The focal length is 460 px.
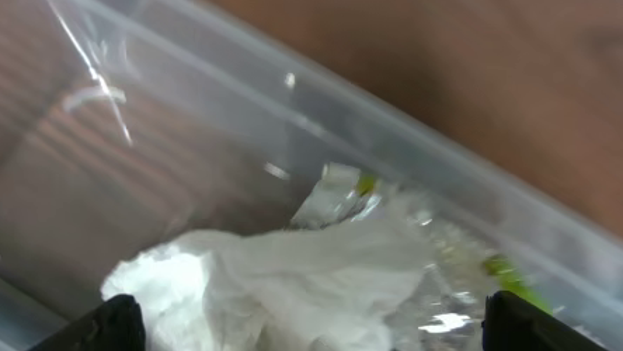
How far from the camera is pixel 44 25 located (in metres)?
0.25

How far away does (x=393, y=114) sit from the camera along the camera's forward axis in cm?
27.3

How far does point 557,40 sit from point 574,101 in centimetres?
4.6

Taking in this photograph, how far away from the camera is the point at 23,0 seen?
247 mm

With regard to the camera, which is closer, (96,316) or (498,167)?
(96,316)

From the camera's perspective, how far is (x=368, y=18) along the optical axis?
0.29 m

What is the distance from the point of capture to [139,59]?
25.1 centimetres

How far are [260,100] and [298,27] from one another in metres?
0.06

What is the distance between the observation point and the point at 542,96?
0.29 meters

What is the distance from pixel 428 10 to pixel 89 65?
0.21 m

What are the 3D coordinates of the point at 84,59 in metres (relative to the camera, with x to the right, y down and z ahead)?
(-0.124, -0.063, 0.245)

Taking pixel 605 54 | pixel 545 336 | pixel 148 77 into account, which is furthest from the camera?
pixel 605 54

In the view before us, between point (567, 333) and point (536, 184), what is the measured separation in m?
0.22

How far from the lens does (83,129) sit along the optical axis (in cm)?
23.5

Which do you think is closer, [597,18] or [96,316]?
[96,316]

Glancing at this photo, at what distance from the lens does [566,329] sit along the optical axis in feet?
0.25

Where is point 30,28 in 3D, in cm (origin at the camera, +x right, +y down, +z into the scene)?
(-15.4, -8.0, 24.4)

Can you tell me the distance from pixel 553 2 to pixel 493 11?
50mm

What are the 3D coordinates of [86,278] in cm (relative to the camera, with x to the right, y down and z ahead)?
(-10.6, 4.9, 21.5)

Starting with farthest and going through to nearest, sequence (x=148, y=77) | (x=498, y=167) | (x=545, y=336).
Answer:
1. (x=498, y=167)
2. (x=148, y=77)
3. (x=545, y=336)

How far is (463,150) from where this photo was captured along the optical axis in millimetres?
274

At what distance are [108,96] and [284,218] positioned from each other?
0.12 meters

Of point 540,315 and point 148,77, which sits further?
point 148,77
